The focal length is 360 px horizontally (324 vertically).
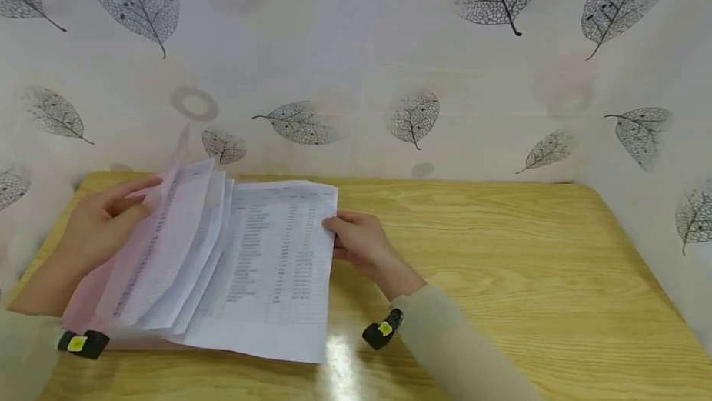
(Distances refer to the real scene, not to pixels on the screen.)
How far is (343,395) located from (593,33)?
1.983ft

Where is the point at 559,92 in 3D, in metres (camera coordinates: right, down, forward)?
(0.298, -0.178, 0.576)

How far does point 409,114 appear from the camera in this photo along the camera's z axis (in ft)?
1.940

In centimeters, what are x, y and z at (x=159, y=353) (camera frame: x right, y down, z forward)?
(-25.8, 22.3, 45.4)

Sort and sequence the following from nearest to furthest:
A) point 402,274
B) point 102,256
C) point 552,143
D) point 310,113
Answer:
point 102,256
point 402,274
point 310,113
point 552,143

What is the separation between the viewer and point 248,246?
53.8 cm

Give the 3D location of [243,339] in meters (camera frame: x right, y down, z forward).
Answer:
(-0.141, 0.191, 0.441)

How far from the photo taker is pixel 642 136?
0.648m

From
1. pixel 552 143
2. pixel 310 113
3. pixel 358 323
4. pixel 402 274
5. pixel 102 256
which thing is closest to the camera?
pixel 102 256

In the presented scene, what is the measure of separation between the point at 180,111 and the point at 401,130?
361 mm

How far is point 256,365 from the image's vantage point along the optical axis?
1.511 ft

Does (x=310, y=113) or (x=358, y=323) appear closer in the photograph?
(x=358, y=323)

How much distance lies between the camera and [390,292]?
45.9cm

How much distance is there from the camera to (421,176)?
73.3 centimetres

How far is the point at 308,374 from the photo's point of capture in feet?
1.532

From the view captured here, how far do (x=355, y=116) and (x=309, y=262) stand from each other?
267 mm

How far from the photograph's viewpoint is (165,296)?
0.417m

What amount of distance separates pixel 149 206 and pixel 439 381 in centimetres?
39.5

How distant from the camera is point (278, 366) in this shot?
0.467 metres

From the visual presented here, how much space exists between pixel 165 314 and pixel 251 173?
0.353 meters

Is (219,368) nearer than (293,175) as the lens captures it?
Yes

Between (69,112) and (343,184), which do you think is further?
(343,184)

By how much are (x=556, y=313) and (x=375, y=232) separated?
1.016ft
